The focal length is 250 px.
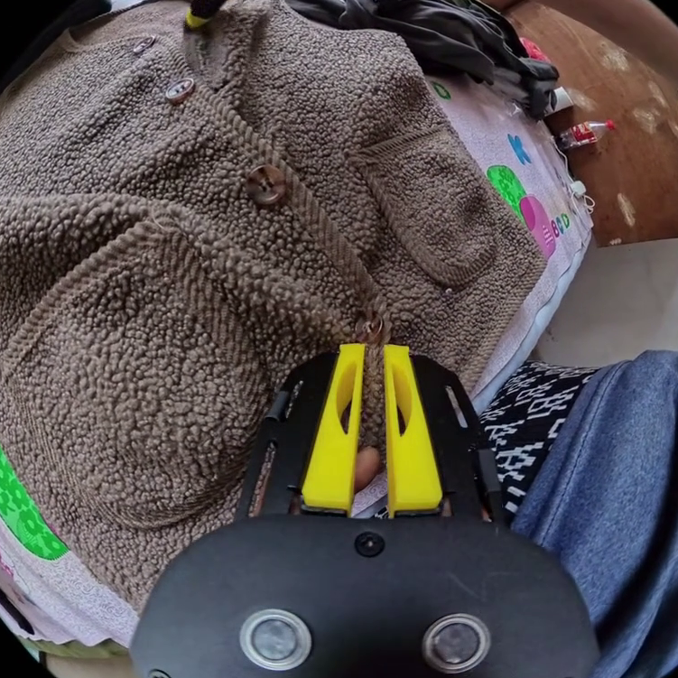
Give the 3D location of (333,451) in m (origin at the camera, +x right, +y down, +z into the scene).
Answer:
(-0.002, 0.034, 0.073)

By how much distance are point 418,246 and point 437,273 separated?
0.96 inches

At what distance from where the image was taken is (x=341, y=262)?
14.1 centimetres

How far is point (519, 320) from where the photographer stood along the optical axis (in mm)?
242

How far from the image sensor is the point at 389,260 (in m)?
0.161

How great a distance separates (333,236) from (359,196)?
3.8cm

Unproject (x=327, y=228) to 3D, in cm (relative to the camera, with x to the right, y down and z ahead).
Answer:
(-0.7, -6.2, 13.6)

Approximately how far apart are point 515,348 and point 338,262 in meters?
0.220

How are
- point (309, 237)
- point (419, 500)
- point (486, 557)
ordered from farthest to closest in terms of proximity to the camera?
point (309, 237)
point (419, 500)
point (486, 557)

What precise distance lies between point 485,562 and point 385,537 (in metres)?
0.024

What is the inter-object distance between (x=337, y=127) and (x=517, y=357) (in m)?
0.279

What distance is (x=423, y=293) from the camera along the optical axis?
0.551 ft

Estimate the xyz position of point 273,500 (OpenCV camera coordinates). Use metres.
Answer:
(-0.019, 0.044, 0.060)

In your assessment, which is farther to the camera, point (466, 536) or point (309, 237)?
point (309, 237)

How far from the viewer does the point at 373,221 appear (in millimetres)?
152

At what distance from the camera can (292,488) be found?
0.063 m

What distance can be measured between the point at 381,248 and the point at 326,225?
0.042 meters

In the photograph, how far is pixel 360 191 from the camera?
0.148 m

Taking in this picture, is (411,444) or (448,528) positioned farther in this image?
(411,444)

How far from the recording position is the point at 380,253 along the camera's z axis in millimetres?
158

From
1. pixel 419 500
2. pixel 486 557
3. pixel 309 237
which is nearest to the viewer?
pixel 486 557

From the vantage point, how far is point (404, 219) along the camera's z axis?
0.163 meters

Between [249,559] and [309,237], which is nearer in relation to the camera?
[249,559]
